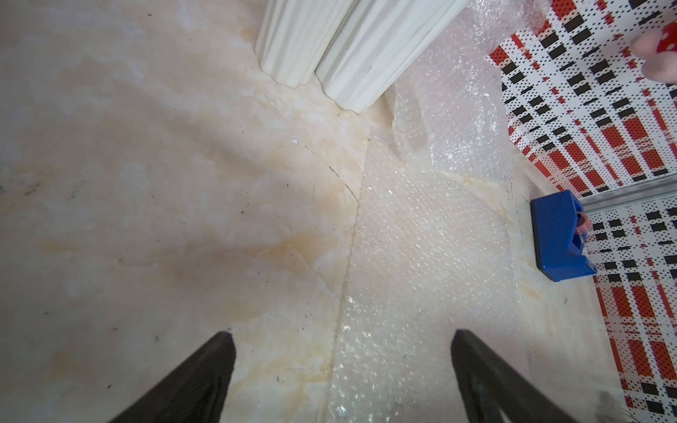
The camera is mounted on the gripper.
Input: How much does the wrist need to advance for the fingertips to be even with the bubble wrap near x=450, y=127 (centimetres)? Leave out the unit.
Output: 23.0
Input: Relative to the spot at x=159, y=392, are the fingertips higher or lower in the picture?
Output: higher
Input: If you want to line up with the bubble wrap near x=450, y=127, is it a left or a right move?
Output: right
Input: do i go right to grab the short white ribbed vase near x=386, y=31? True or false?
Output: true
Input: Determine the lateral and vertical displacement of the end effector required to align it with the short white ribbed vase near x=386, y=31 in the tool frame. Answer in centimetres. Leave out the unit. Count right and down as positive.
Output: (3.8, -12.3)
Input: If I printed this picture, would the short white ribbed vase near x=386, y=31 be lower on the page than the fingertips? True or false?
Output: false
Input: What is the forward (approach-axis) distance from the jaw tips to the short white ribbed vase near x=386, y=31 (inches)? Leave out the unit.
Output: 7.0
